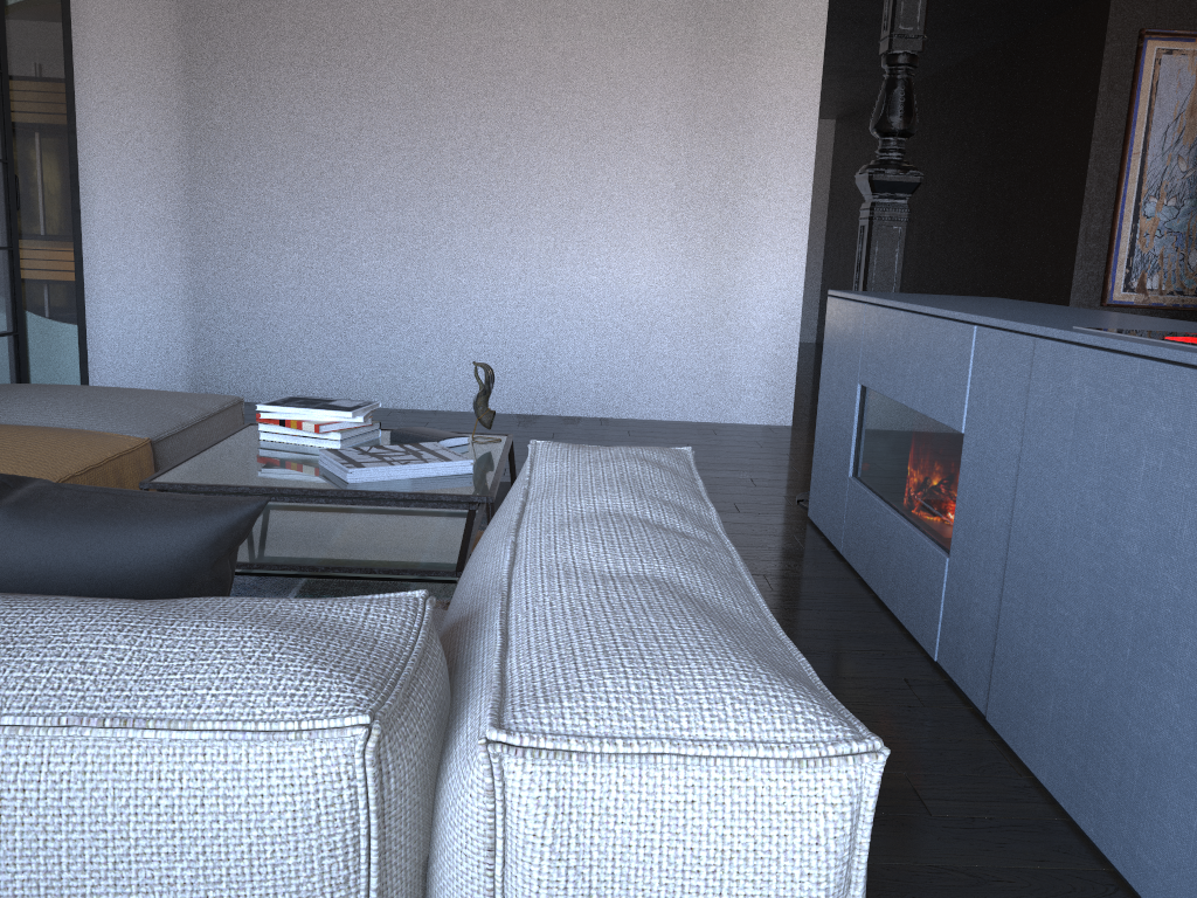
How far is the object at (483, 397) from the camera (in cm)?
286.2
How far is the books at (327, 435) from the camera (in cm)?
278.9
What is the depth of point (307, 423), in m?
2.752
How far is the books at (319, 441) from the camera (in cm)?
279.3
